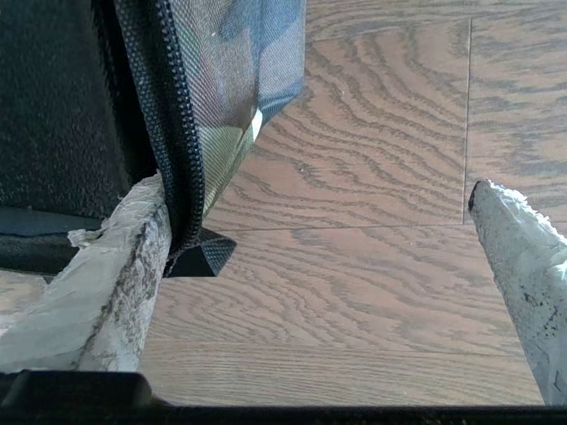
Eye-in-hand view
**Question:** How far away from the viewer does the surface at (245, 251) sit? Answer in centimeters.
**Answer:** Approx. 32.6 cm

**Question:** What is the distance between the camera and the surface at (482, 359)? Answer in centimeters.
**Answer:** Approx. 32.8 cm

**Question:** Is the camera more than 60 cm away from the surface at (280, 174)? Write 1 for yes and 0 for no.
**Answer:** 0

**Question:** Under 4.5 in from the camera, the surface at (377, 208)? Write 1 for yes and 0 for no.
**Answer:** 0

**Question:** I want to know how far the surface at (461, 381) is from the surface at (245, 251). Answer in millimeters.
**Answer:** Approx. 237 mm

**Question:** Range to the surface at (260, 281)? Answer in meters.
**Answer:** Approx. 0.338 m

